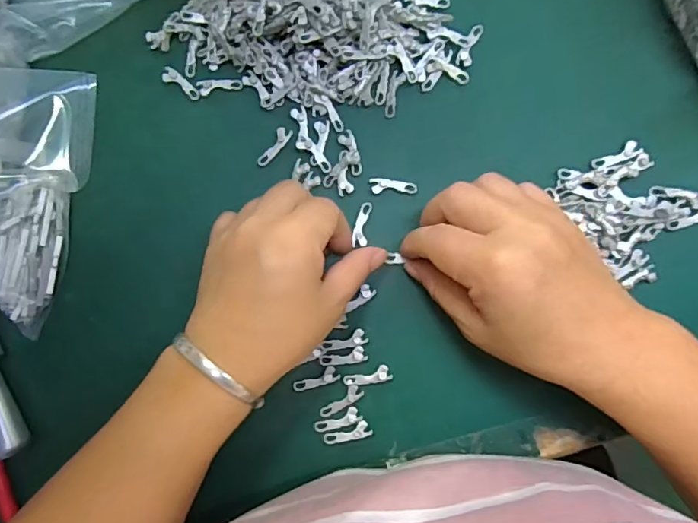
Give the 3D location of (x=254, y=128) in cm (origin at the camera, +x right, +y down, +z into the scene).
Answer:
(-6.2, -8.5, 31.5)

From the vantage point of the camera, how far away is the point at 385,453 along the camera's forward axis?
0.298 metres

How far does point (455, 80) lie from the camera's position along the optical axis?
32.3cm

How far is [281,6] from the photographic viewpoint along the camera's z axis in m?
0.293

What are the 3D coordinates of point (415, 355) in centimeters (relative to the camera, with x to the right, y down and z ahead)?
(3.9, 5.8, 30.7)

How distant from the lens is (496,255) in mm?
239

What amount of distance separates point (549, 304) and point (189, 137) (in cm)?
23.3

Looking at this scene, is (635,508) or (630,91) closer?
(635,508)

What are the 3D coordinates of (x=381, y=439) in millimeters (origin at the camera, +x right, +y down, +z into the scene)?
(19, 108, 299)

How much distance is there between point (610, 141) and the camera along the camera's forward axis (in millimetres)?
322

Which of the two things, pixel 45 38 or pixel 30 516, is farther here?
pixel 45 38

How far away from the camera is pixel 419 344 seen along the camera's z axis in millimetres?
308

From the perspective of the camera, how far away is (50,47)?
0.310 meters

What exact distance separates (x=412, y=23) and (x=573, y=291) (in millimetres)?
190

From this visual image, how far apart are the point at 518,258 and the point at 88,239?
25.7 centimetres

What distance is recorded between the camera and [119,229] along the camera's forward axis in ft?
1.020

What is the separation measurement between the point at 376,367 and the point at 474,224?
10.5 cm

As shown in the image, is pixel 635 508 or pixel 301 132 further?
pixel 301 132

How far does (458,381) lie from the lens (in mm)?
308

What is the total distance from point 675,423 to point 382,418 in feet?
0.464

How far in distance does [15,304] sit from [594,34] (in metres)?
0.396
